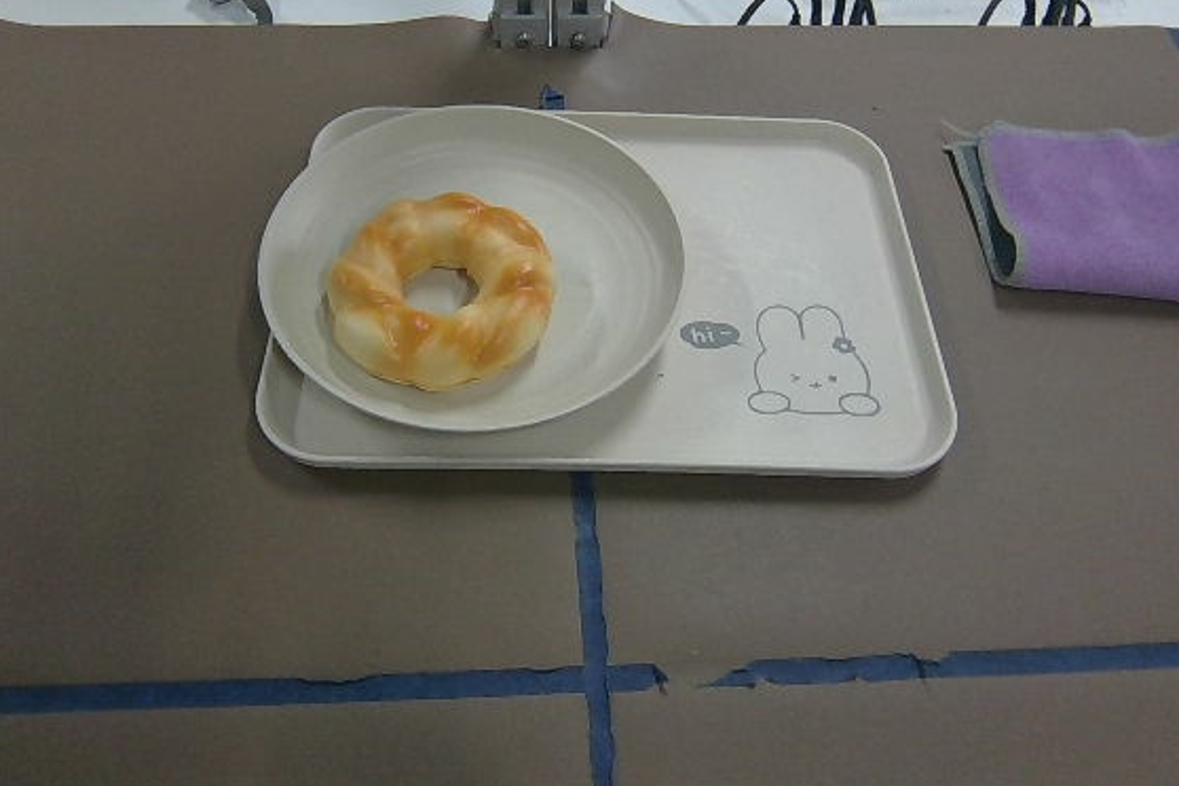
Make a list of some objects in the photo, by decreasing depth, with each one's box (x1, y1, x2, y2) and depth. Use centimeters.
- white plate: [258, 106, 685, 431], 49.4 cm
- white tray: [256, 112, 957, 475], 47.0 cm
- bread ring: [328, 192, 556, 391], 44.8 cm

